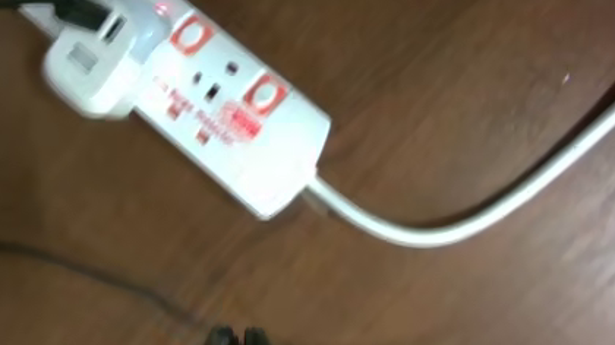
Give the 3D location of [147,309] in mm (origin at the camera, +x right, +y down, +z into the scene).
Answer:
(-103, 88, 295)

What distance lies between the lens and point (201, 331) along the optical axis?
0.29 meters

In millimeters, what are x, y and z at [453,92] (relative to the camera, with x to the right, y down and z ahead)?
(82, -46, 286)

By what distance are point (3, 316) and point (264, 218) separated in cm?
19.5

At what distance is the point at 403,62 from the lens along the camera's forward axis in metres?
0.29

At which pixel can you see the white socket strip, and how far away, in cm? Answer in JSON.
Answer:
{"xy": [202, 73], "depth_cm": 26.4}

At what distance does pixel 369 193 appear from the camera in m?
0.29

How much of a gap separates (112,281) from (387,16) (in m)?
0.24

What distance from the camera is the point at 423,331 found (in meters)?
0.29

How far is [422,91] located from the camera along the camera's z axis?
287 millimetres

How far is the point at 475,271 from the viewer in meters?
0.29

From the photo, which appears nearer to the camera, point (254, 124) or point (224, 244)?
point (254, 124)

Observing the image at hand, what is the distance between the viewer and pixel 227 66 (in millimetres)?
264

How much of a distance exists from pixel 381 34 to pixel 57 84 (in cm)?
18.6

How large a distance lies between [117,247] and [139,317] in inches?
1.87

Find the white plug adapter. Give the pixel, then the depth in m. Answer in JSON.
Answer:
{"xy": [90, 66], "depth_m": 0.235}

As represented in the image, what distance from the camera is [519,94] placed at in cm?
28.5

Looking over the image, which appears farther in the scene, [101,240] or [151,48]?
[101,240]
